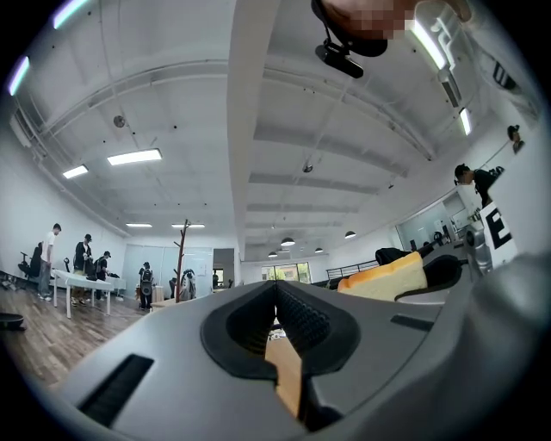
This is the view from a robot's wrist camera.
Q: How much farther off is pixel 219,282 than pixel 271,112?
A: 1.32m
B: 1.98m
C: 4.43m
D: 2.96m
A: D
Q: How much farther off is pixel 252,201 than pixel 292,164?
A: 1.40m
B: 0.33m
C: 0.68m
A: A
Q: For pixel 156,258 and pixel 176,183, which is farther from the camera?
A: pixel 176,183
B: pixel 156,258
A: B
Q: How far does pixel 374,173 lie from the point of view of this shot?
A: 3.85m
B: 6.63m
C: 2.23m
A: A
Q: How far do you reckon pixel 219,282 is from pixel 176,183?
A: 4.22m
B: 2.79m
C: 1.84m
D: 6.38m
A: A
